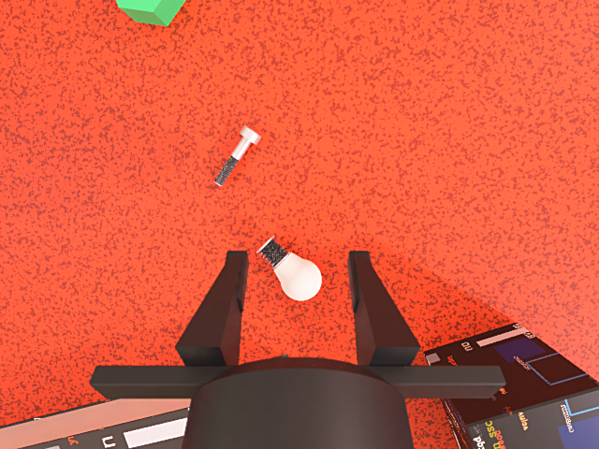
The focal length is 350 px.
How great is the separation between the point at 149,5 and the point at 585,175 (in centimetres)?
24.8

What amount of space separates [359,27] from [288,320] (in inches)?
6.74

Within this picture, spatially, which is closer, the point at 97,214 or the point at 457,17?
the point at 457,17

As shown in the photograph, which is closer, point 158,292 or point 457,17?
point 457,17

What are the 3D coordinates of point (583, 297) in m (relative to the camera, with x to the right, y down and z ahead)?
(0.161, 0.042, 0.198)

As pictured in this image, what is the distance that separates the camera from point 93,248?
21.6 centimetres

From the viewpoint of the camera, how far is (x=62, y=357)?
8.91 inches

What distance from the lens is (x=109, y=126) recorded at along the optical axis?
0.206 m

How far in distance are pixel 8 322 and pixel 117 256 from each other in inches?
3.47

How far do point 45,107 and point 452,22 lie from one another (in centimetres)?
23.6

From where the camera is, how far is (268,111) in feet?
0.650

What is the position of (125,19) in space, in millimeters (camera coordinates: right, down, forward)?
(-98, -116, 198)

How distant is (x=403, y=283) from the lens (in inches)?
8.04

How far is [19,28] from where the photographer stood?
20.3 centimetres

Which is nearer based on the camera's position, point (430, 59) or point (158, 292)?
point (430, 59)

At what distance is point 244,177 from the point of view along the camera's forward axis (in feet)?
0.668

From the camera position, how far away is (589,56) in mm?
183
